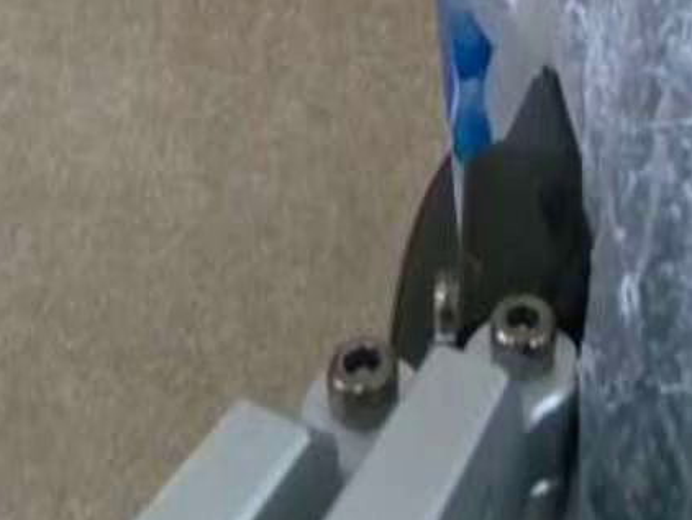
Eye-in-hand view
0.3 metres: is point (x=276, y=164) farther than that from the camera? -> Yes.
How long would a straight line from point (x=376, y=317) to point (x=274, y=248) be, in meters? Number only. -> 0.068
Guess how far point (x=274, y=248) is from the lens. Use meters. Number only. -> 0.486
